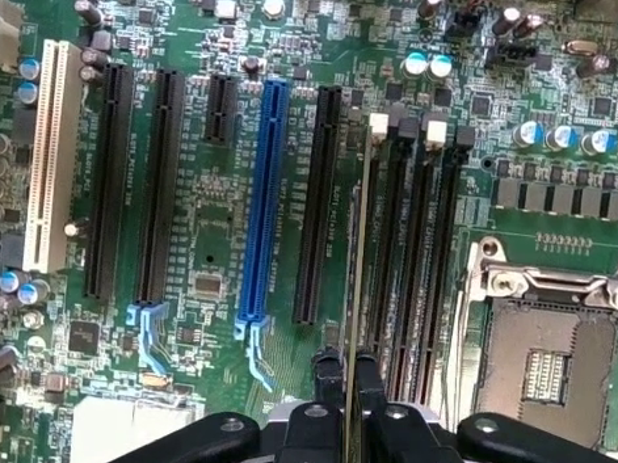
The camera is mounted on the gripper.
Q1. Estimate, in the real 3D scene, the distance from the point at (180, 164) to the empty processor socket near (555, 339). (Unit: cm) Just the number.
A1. 16.0

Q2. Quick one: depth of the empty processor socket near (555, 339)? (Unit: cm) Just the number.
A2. 19.9

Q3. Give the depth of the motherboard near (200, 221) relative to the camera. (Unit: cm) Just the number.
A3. 20.2

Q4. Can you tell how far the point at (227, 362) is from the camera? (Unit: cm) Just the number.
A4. 20.4

